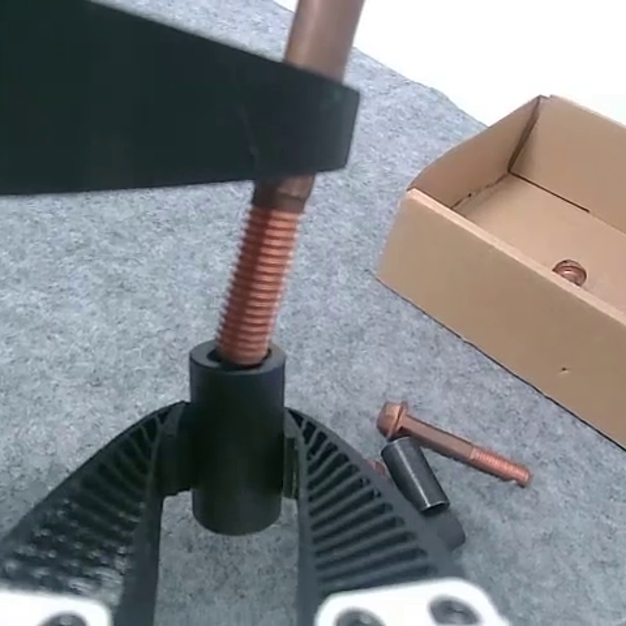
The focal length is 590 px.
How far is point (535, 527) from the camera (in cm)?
27.3
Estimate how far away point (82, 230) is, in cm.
35.9
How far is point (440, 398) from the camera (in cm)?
31.3
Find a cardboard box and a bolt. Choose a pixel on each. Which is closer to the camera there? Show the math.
Cardboard box: at (558, 183), depth: about 44.2 cm
Bolt: at (395, 423), depth: about 28.2 cm
Depths: 28.2 < 44.2
Closer to the camera: bolt
